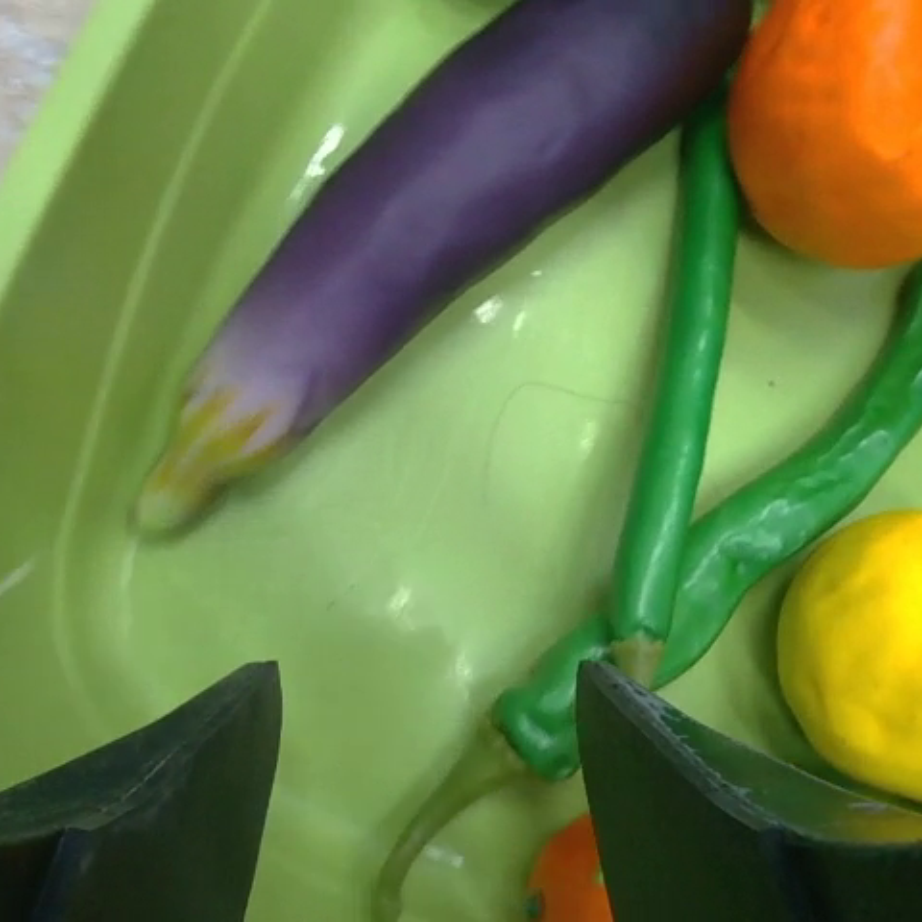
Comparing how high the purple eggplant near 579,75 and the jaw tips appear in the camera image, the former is higher.
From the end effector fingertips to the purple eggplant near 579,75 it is 144 mm.
